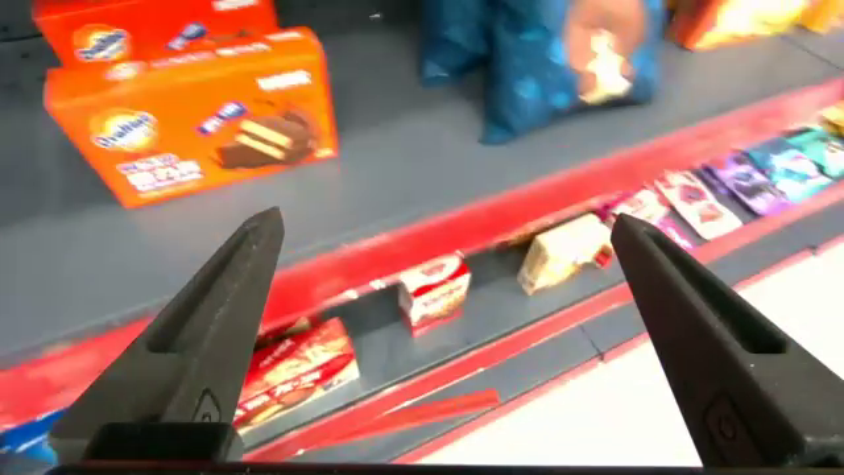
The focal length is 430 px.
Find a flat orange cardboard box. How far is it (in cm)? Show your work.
Position in the image: (191, 119)
Endpoints: (181, 55), (203, 189)
Apparent size = sqrt((203 - 181)^2 + (189 - 55)^2) = 136 px
Actual size ≈ 10.8 cm
Distance from the camera = focal length * actual size / apparent size = 430 * 10.8 / 136 = 34.1 cm
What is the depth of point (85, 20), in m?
0.341
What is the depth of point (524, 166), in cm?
39.1
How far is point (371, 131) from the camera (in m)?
0.418
